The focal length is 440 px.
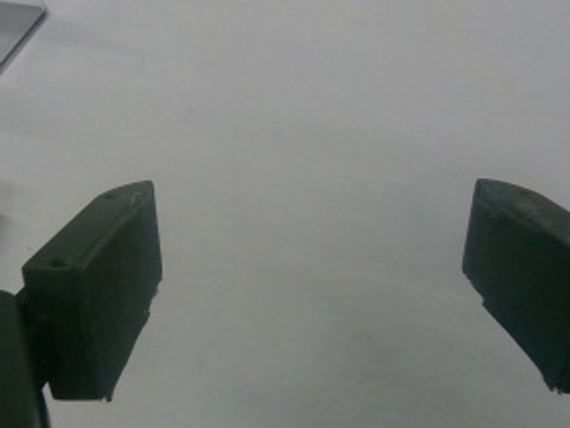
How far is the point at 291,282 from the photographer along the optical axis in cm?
14.7

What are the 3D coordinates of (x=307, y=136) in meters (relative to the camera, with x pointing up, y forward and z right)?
(0.031, 0.178, 0.009)

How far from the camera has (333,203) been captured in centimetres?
16.2

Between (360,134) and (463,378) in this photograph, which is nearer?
(463,378)

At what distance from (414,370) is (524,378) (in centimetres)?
3.1

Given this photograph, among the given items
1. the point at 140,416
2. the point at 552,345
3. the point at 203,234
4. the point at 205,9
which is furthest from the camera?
the point at 205,9

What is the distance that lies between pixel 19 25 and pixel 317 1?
15.2 centimetres

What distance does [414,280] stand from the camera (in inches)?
5.71

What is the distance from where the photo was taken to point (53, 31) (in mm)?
223

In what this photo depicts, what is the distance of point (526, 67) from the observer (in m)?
0.192

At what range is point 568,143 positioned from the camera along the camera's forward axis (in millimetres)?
171

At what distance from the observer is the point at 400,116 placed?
0.181 meters

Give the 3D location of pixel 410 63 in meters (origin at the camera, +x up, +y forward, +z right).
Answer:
(0.067, 0.197, 0.056)

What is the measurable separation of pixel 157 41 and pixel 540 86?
17.6 cm

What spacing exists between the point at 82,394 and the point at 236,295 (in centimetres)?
7.6

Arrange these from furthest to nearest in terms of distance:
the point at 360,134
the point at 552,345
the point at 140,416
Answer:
the point at 360,134, the point at 140,416, the point at 552,345

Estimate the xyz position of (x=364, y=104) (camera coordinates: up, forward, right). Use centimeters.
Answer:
(4.6, 18.6, 3.3)

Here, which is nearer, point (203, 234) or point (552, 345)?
point (552, 345)

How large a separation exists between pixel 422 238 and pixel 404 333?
0.035 metres

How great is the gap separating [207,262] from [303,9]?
14.3cm

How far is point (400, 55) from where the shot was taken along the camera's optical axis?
7.88 inches

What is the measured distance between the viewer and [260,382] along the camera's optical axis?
0.429 ft

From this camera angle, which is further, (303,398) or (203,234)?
(203,234)
